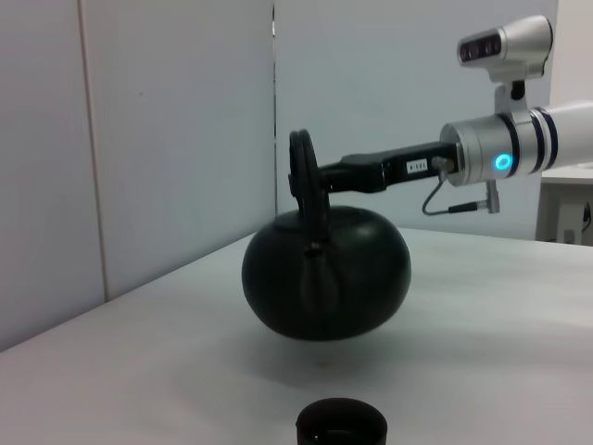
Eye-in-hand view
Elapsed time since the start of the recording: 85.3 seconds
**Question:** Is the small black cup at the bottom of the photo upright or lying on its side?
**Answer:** The small black cup is upright.

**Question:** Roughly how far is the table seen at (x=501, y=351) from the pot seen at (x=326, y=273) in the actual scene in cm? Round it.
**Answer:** 18

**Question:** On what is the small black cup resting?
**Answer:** On the white table

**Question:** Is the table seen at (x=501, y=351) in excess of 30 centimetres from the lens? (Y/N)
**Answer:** Y

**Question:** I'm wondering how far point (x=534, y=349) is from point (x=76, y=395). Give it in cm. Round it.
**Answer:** 36

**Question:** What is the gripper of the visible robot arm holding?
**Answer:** A black kettle or teapot

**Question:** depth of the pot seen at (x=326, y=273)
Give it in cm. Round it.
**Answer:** 38

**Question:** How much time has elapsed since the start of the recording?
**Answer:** The elapsed time is 85.3 seconds.

